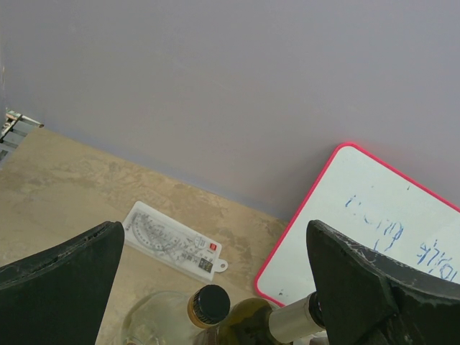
I need the width of the white protractor case near [162, 237]. Use inches. Number only.
3
Give the true size of the white protractor case near [162, 237] along its longest axis. Use inches. Number only.
8
Find the distance between the whiteboard near [365, 199] and the camera. Use inches. Number only.
20
Report the depth value at the wine bottle near [255, 325]. Use inches. Number only.
11
